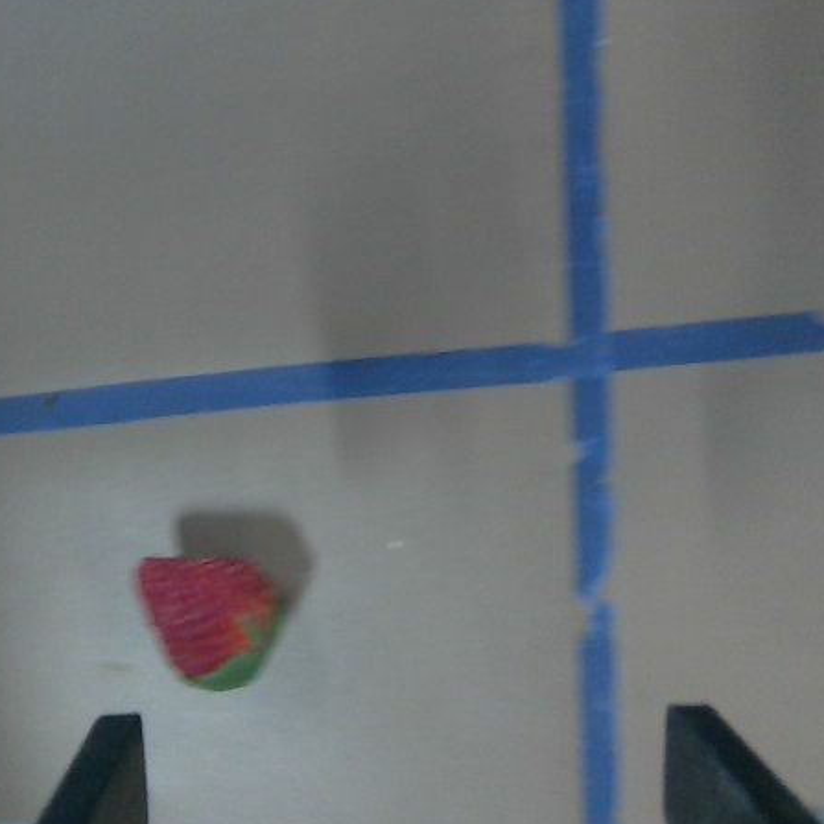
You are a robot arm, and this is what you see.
jaw tip to the small red strawberry distance ... 0.07 metres
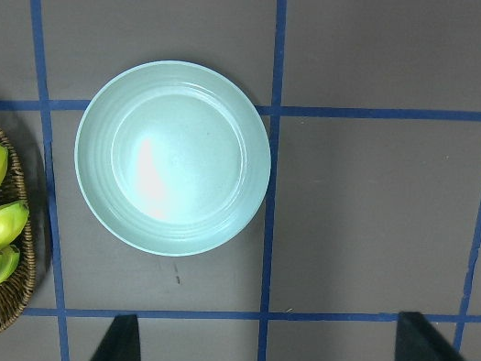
jaw tip to the plate at 172,147 distance ... 0.32 metres
